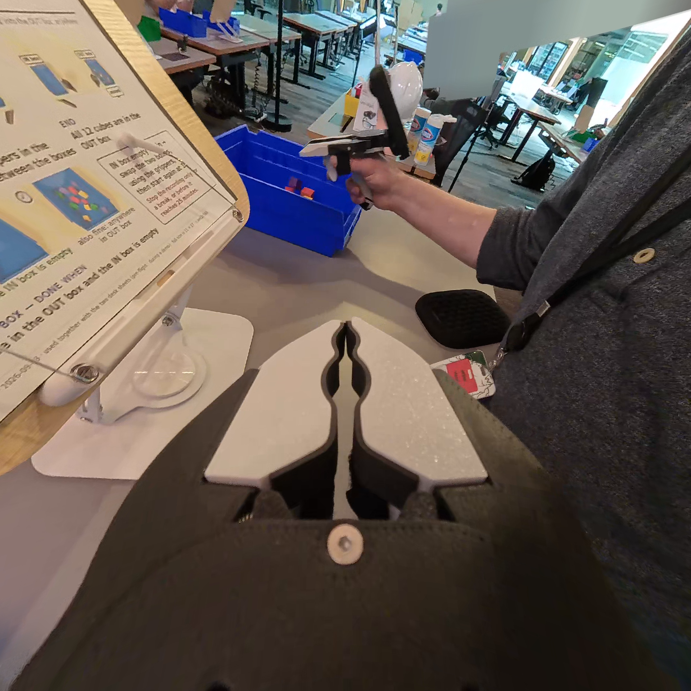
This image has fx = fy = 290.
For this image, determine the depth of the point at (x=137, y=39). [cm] 24.8 cm
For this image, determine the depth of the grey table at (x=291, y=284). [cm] 49.8 cm
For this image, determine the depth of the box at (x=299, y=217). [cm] 51.7 cm
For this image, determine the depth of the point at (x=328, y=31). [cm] 445.8 cm
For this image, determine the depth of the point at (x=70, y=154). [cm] 18.8 cm
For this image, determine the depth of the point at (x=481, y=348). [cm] 51.2 cm
